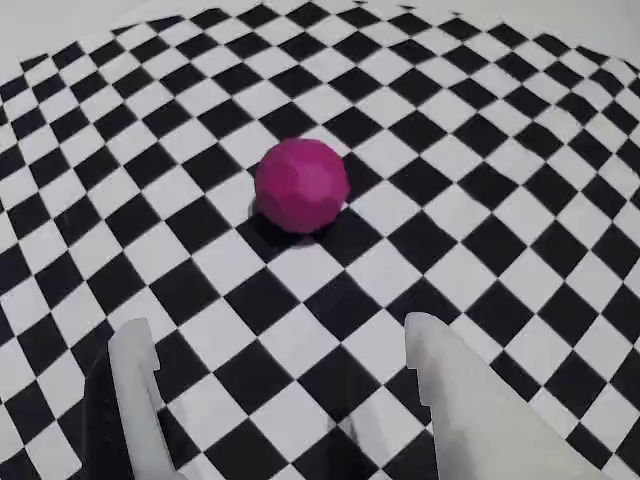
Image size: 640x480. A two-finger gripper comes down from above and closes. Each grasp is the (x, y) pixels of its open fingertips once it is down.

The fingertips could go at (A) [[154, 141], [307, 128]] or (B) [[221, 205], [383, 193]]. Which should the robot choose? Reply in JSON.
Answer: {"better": "B", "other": "misses"}

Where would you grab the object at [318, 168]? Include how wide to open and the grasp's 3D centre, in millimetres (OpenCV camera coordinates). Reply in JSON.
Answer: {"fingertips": [[230, 209], [376, 203]], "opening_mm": 54, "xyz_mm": [-21, -11, 200]}

